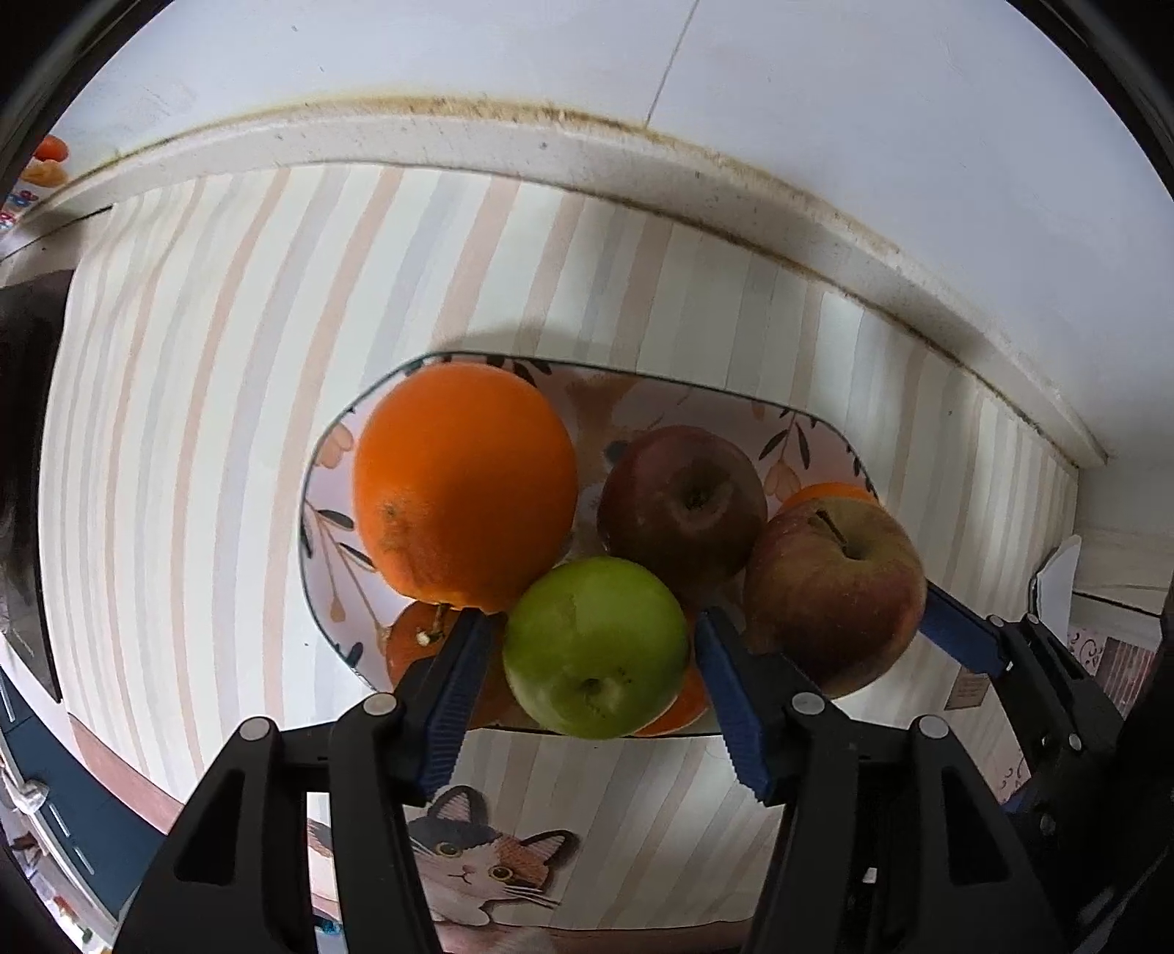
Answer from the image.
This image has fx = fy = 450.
Pushing the green apple at x=596, y=641 to the floral plate at x=605, y=409 moves it, in depth from the camera, farther
Sliding the green apple at x=596, y=641 over to the floral plate at x=605, y=409 would move it in the image in this vertical direction: up.
The answer for where the floral plate at x=605, y=409 is vertically in the image relative to the cat at x=470, y=866 is up.
Pushing the cat at x=470, y=866 to the green apple at x=596, y=641 moves it, in depth from the camera, closer
